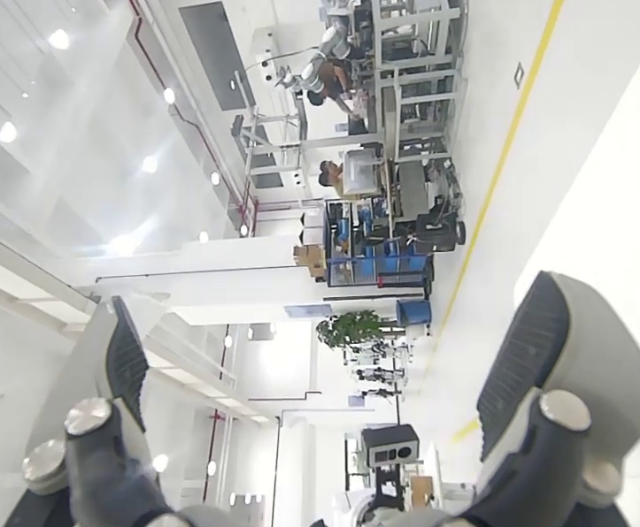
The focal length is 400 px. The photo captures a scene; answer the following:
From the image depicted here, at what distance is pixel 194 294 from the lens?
623.6 centimetres

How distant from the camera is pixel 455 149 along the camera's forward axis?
4241 mm

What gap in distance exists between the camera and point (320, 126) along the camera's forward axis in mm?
5052

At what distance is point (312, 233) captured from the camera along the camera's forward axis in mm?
5814

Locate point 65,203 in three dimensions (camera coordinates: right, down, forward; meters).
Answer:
(-3.169, -0.737, 4.881)

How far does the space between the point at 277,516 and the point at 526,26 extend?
776.3 cm

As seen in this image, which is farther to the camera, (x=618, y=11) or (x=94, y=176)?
(x=94, y=176)

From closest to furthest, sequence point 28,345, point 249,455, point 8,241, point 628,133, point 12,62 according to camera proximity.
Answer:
point 628,133 → point 12,62 → point 8,241 → point 28,345 → point 249,455

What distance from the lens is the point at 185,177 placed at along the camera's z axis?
654.0 cm

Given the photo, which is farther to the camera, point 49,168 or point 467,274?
point 49,168

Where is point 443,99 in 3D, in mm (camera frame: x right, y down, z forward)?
(1233, -1630, 3962)

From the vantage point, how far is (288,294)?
19.767 feet

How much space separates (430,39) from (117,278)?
5.54m

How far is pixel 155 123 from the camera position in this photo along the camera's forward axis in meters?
5.80

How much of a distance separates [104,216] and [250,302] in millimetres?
2365

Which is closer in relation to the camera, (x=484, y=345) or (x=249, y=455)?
(x=484, y=345)

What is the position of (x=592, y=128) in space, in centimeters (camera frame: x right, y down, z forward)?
(120.4, -59.4, 176.4)

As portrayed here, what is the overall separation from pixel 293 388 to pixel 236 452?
166.4cm

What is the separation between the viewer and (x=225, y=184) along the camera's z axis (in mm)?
7551

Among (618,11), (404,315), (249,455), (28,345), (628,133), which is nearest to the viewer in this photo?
(628,133)

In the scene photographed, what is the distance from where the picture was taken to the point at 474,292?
12.428 feet

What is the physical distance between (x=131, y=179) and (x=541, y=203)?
17.826 feet

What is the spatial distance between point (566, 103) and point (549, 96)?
197 millimetres
